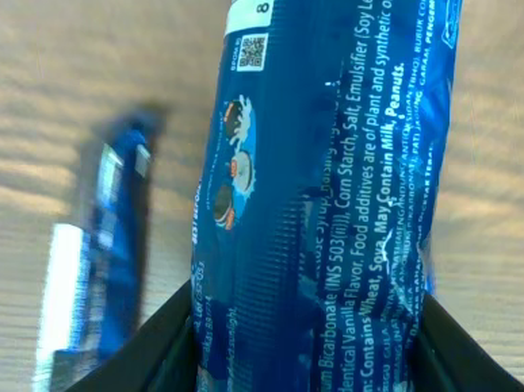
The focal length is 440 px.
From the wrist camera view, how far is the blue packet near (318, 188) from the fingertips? 4 cm
